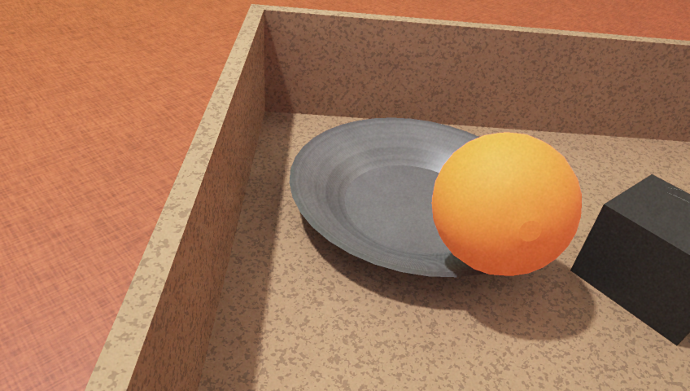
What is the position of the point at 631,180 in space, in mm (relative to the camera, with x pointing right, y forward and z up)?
(188, 336, 10)

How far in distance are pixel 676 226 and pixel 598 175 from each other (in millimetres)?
114

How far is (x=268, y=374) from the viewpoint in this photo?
202 millimetres

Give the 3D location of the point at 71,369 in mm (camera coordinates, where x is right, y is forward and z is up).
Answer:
(-107, 200, -68)

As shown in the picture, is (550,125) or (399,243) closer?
(399,243)

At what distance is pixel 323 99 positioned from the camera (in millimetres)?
361

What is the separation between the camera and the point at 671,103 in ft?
1.20

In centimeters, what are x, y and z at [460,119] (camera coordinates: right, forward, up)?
(8.4, 37.2, 5.5)

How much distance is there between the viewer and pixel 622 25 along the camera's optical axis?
60.6 cm

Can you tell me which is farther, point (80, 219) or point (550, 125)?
point (550, 125)

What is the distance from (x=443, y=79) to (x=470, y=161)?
0.16 m

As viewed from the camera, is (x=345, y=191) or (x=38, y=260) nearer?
(x=38, y=260)

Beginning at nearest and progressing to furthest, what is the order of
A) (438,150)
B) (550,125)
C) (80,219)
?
(80,219)
(438,150)
(550,125)

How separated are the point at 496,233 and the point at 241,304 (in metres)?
0.11

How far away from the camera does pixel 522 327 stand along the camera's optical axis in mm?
231

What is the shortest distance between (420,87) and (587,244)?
159 mm

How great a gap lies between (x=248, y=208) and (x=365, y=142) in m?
0.09

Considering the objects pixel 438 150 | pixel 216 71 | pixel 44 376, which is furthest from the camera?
pixel 216 71

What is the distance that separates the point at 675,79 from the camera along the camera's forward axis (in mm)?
353

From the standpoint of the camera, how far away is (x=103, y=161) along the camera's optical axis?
1.009ft

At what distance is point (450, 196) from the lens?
20.5cm

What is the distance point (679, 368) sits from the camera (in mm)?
221

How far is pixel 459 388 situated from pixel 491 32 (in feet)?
0.75
